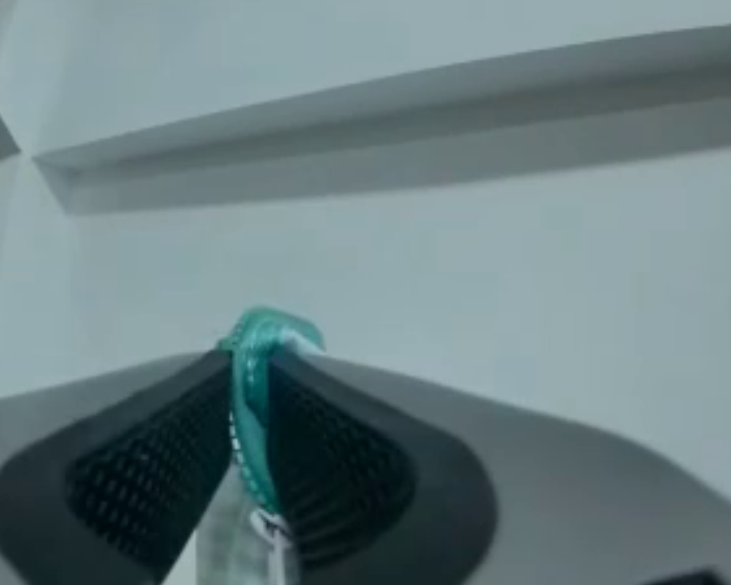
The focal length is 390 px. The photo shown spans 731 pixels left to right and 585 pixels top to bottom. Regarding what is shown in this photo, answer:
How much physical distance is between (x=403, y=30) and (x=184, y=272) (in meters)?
0.694

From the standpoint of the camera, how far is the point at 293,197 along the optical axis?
79.6 cm

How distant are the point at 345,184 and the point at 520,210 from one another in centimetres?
32.7

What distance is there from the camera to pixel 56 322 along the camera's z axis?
960mm

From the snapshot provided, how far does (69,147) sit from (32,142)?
0.629 feet

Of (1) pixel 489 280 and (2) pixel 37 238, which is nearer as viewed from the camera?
(1) pixel 489 280

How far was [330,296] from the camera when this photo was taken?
77.6 cm

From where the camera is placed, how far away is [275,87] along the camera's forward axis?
638 millimetres

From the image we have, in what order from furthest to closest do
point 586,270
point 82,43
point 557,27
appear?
point 82,43, point 586,270, point 557,27

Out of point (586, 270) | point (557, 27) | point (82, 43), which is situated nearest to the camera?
point (557, 27)

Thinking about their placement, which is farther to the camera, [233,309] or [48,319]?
[48,319]

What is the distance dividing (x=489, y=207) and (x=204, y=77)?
61.5 cm

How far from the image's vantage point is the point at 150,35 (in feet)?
2.364

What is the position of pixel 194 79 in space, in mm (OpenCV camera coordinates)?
(-345, -432, 682)

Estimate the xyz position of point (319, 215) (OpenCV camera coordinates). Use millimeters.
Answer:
(-88, -150, 784)

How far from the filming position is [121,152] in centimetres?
83.8

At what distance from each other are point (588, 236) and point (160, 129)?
863 mm

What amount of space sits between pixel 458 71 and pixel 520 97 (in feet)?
0.560

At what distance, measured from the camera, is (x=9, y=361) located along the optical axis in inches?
32.87

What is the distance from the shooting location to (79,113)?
2.512ft

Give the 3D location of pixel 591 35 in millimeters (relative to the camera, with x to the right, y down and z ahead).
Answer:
(379, -358, 521)

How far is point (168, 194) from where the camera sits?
0.871 m
